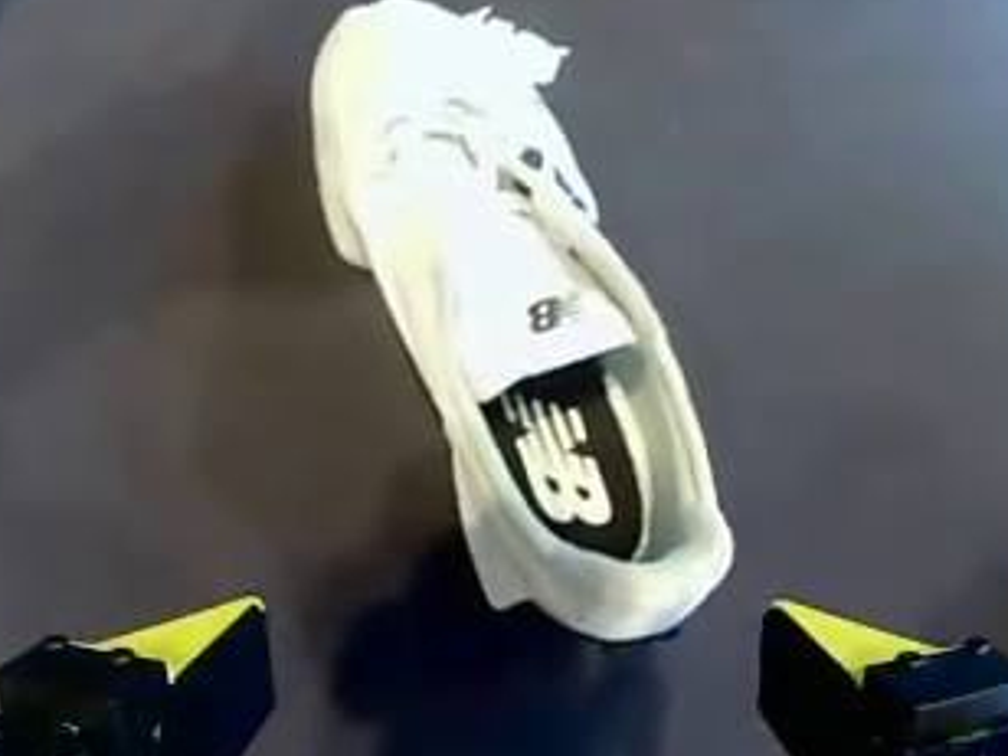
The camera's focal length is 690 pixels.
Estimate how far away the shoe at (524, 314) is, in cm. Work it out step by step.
Physical span ≈ 7.4 cm
Edges: (412, 355), (633, 275)
Span in pixels = sqrt((633 - 412)^2 + (355 - 275)^2) = 235 px
Depth = focal length * physical span / span in pixels = 690 * 7.4 / 235 = 21.7 cm
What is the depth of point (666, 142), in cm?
33.3
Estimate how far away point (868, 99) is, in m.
0.35
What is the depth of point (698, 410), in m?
0.30
